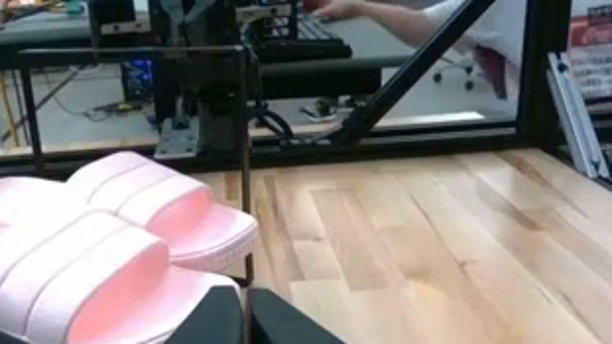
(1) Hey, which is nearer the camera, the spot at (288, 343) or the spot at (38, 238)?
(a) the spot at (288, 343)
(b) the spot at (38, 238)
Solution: (a) the spot at (288, 343)
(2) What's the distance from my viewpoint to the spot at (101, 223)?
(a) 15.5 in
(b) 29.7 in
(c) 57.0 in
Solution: (a) 15.5 in
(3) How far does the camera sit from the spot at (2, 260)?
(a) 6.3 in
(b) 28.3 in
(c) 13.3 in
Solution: (c) 13.3 in
